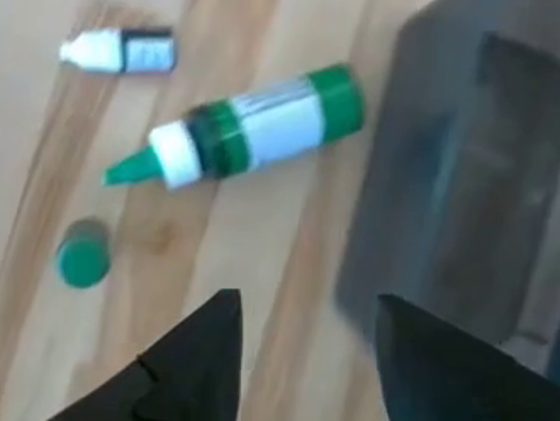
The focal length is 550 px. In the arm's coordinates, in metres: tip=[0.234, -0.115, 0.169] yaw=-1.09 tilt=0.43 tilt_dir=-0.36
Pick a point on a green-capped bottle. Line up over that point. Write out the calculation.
Green-capped bottle: at (240, 126)
Where the gripper would land: (170, 237)
Gap right in the picture ~ 0.025 m
Gap up in the picture ~ 0.051 m
Picture right, in the arm's axes = (cos(yaw), sin(yaw)) = (cos(-1.09), sin(-1.09)) = (0.462, -0.887)
Picture up, in the arm's axes = (-sin(yaw), cos(yaw)) = (0.887, 0.462)
Move = gap right * picture right + gap up * picture up = 0.025 * (0.462, -0.887) + 0.051 * (0.887, 0.462) = (0.057, 0.001) m
Target = tip + move = (0.234, -0.115) + (0.057, 0.001) = (0.291, -0.114) m
Length of the move = sqrt(0.057**2 + 0.001**2) = 0.057 m
Already lined up (within 0.02 m)? 0.057 >= 0.02, so no
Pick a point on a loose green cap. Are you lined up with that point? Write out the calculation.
Loose green cap: at (80, 255)
Where the gripper would land: (170, 237)
Gap right in the picture ~ -0.042 m
Gap up in the picture ~ -0.002 m
Picture right, in the arm's axes = (cos(yaw), sin(yaw)) = (cos(-1.09), sin(-1.09)) = (0.462, -0.887)
Picture up, in the arm's axes = (-sin(yaw), cos(yaw)) = (0.887, 0.462)
Move = gap right * picture right + gap up * picture up = -0.042 * (0.462, -0.887) + (-0.002) * (0.887, 0.462) = (-0.021, 0.036) m
Target = tip + move = (0.234, -0.115) + (-0.021, 0.036) = (0.213, -0.079) m
Length of the move = sqrt((-0.021)**2 + 0.036**2) = 0.042 m
Lined up (within 0.02 m)? 0.042 >= 0.02, so no
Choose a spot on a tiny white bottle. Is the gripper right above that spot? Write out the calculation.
Tiny white bottle: at (121, 51)
Where the gripper would land: (170, 237)
Gap right in the picture ~ -0.023 m
Gap up in the picture ~ 0.083 m
Picture right, in the arm's axes = (cos(yaw), sin(yaw)) = (cos(-1.09), sin(-1.09)) = (0.462, -0.887)
Picture up, in the arm's axes = (-sin(yaw), cos(yaw)) = (0.887, 0.462)
Move = gap right * picture right + gap up * picture up = -0.023 * (0.462, -0.887) + 0.083 * (0.887, 0.462) = (0.063, 0.059) m
Target = tip + move = (0.234, -0.115) + (0.063, 0.059) = (0.297, -0.056) m
Length of the move = sqrt(0.063**2 + 0.059**2) = 0.086 m
Lined up (within 0.02 m)? 0.086 >= 0.02, so no
